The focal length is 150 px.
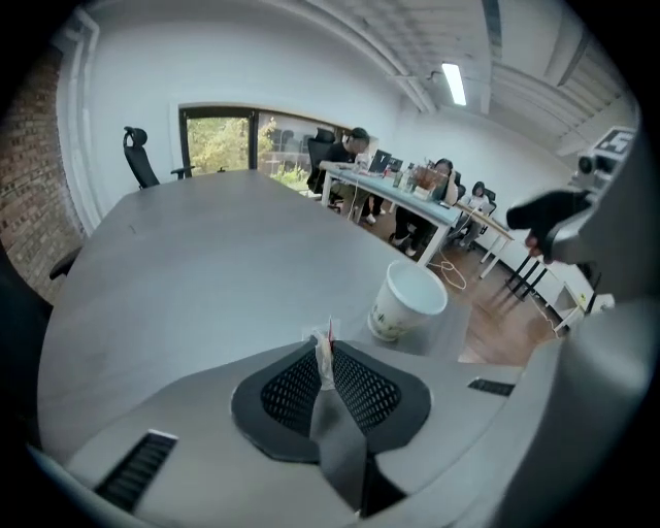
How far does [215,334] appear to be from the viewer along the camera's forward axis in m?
0.18

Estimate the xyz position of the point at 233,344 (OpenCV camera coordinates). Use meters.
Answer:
(-0.128, 0.105, 0.177)

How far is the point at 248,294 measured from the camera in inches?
9.41

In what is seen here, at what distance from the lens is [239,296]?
9.15 inches

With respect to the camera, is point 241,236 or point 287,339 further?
point 241,236

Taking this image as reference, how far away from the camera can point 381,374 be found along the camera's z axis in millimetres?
63

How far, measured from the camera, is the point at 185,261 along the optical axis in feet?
0.84

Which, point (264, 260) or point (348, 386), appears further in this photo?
point (264, 260)

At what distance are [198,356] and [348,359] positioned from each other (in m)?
0.20

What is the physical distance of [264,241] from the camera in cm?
34.4

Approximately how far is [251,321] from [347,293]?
6.40 inches

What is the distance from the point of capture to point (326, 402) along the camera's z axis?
13.8 cm

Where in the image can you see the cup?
(405,302)

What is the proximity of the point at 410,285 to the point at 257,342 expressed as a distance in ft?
0.74

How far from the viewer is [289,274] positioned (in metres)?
0.28

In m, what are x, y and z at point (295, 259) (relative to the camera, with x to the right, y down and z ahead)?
(-0.069, -0.016, 0.318)

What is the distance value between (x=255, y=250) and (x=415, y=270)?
30.7 cm

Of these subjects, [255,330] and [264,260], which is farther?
[264,260]
